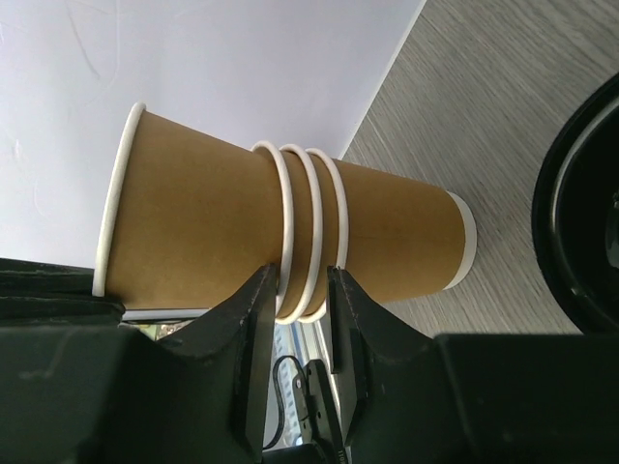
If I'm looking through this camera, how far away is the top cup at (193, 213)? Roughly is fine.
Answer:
13 cm
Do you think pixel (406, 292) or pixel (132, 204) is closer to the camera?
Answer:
pixel (132, 204)
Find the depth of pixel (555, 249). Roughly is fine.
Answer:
12 cm
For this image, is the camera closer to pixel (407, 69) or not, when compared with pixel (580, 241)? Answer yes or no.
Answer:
no
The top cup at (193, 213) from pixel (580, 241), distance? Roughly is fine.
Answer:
13 cm
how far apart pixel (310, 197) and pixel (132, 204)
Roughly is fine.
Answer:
6 cm
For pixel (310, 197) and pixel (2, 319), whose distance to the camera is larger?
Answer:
pixel (310, 197)
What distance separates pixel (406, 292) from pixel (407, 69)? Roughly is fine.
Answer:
17 cm
